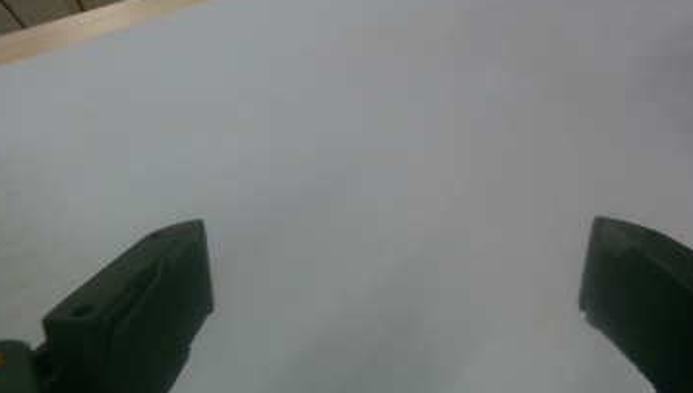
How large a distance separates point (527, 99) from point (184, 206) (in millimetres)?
227

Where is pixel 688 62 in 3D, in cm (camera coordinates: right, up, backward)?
(25.9, 10.1, -31.4)

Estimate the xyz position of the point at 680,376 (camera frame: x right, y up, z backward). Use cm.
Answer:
(5.7, -3.1, -6.9)

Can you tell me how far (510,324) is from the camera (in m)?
0.176

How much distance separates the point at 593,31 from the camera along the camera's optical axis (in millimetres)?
345

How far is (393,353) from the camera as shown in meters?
0.168

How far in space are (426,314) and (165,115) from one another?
0.204m

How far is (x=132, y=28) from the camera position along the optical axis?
34.7cm

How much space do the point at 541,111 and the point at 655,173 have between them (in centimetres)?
7.6

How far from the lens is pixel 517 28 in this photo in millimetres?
349

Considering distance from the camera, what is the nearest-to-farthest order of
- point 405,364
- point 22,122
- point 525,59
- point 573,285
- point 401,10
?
point 405,364
point 573,285
point 22,122
point 525,59
point 401,10

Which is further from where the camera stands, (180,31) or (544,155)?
(180,31)

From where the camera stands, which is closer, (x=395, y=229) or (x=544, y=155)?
(x=395, y=229)

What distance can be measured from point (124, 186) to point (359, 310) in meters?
0.146

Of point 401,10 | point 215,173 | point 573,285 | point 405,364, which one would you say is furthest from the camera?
point 401,10

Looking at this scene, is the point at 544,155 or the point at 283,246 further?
the point at 544,155

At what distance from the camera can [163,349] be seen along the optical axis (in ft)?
0.239

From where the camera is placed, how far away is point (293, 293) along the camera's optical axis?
0.613 ft

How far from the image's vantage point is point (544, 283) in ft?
0.621

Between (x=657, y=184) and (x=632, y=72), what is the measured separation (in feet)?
0.386

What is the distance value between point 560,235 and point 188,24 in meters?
0.319

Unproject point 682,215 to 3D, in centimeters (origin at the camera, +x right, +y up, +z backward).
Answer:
(17.7, -1.0, -21.6)

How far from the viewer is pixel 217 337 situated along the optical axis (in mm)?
173
